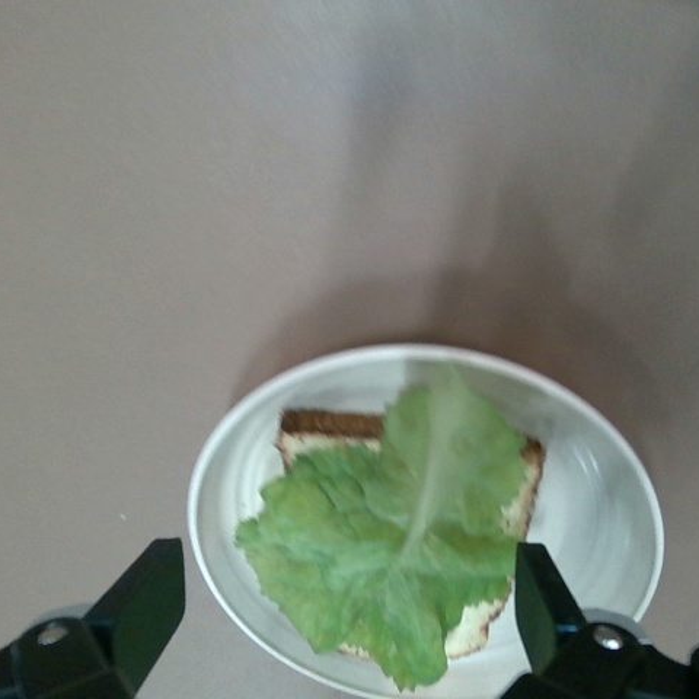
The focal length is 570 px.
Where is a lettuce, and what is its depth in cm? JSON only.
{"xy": [370, 546], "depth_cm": 20.7}
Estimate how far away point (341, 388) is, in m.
0.224
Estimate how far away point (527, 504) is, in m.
0.230
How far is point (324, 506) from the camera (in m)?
0.216
